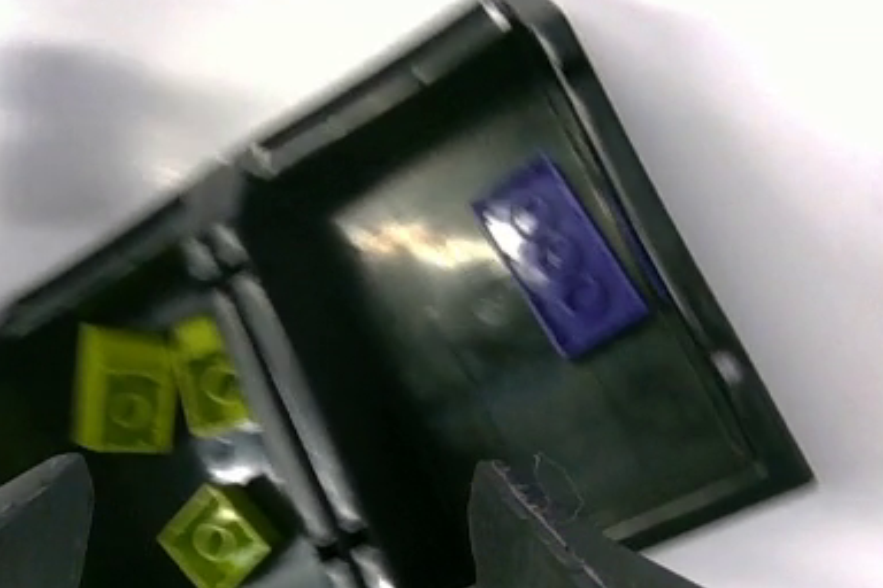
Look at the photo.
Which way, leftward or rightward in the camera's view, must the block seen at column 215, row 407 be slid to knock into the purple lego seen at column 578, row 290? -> rightward
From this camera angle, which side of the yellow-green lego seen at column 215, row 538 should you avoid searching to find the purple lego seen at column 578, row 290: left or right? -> left
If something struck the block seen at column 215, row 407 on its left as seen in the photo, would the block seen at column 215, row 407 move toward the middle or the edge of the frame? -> the middle
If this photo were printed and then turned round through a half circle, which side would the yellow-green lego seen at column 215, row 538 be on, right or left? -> right
